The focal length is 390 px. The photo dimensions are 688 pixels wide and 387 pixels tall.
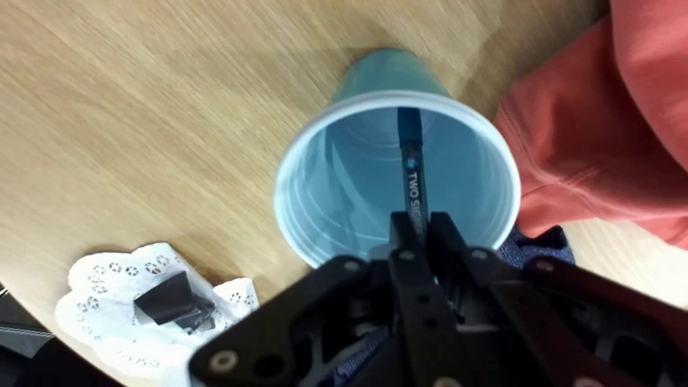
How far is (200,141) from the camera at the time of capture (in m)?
0.280

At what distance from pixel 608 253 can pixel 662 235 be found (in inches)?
2.05

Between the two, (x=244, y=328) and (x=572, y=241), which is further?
(x=572, y=241)

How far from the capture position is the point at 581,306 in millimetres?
107

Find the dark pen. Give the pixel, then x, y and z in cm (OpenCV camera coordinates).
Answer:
(411, 156), at (2.7, -1.6, 16.7)

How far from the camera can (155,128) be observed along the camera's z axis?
0.276 metres

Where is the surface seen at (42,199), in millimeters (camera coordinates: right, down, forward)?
(-248, 4, 322)

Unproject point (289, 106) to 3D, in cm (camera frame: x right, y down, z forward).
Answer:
(-3.8, -5.8, 25.9)

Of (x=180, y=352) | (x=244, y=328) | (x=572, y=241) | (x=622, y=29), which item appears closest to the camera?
(x=244, y=328)

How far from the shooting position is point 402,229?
150mm

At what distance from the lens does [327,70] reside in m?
0.243

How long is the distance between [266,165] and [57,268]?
0.245 m

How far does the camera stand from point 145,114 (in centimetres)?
27.0

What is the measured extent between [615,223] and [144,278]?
399 mm

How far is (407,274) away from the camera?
114 millimetres

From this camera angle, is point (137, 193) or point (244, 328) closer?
point (244, 328)

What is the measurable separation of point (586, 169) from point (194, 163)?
0.831 ft

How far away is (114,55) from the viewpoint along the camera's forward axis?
24.8cm
